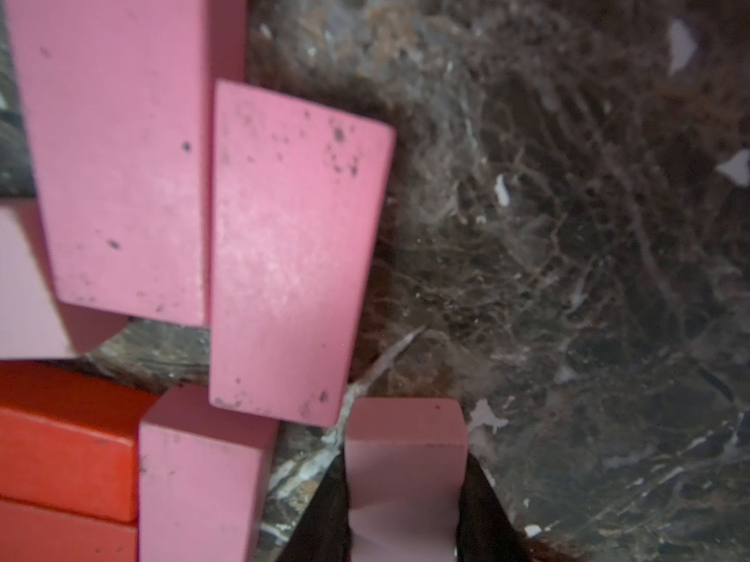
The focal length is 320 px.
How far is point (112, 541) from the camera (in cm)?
8.5
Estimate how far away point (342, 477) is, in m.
0.08
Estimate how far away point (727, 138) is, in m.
0.07
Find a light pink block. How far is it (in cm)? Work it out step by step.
Location: (62, 329)
Endpoints: (39, 216), (41, 358)
Size in the image = sqrt((41 - 39)**2 + (358 - 216)**2) = 142 px
Physical size ~ 2.8 cm
Distance from the camera = focal length * physical size / size in the image = 320 * 2.8 / 142 = 6.3 cm
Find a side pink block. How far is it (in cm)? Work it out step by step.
Location: (405, 438)
Endpoints: (347, 480), (463, 480)
Size in the image = 463 - 347 = 116 px
Physical size ~ 2.9 cm
Distance from the camera = focal length * physical size / size in the image = 320 * 2.9 / 116 = 8.0 cm
